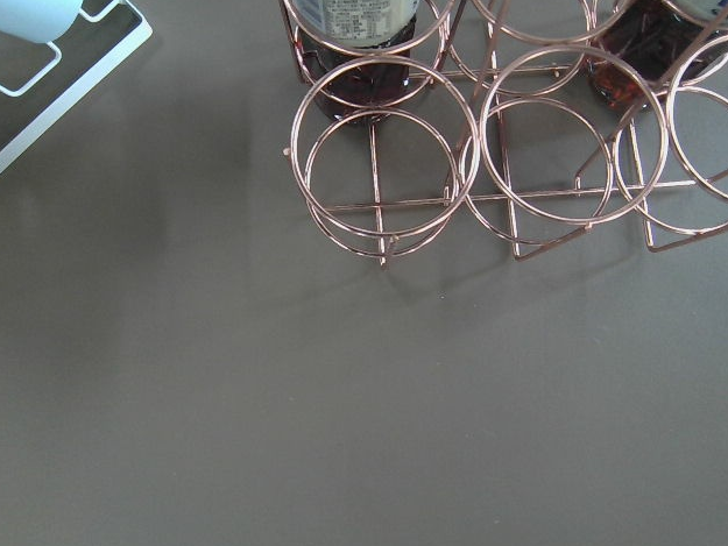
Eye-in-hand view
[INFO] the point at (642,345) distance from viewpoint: 36 centimeters
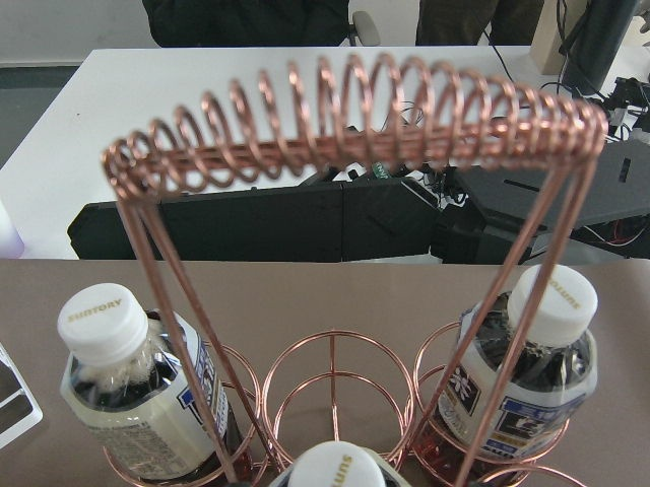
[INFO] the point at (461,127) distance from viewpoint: 8 centimeters
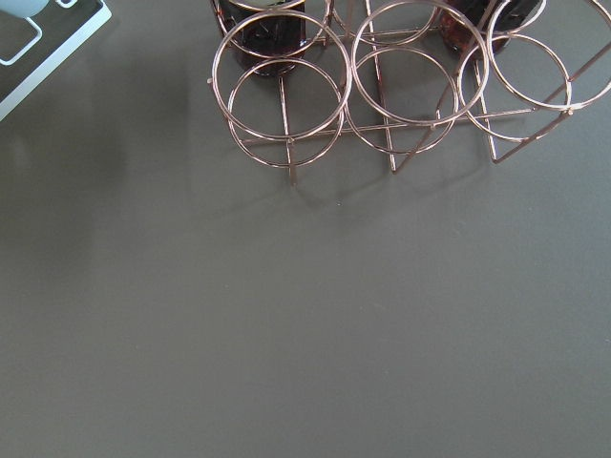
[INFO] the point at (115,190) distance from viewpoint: 39 centimeters
